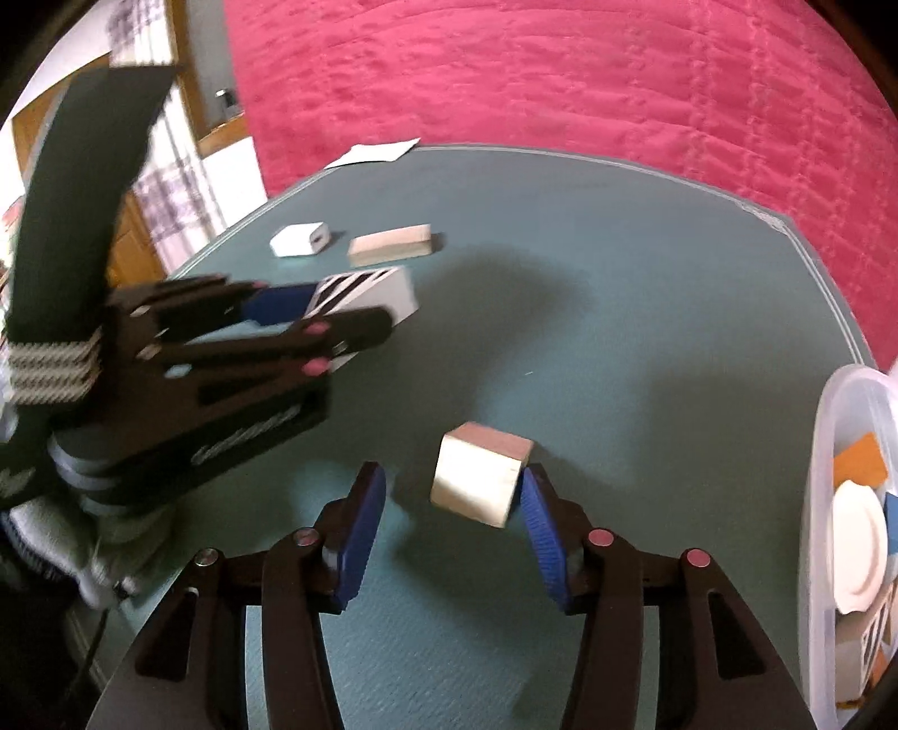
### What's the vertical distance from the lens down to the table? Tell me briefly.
The camera is at 5.0 inches.

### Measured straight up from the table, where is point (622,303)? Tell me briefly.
It's 0.0 inches up.

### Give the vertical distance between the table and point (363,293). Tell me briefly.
It's 1.7 inches up.

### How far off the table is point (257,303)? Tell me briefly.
Its height is 2.1 inches.

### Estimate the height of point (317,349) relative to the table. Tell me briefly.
Its height is 2.1 inches.

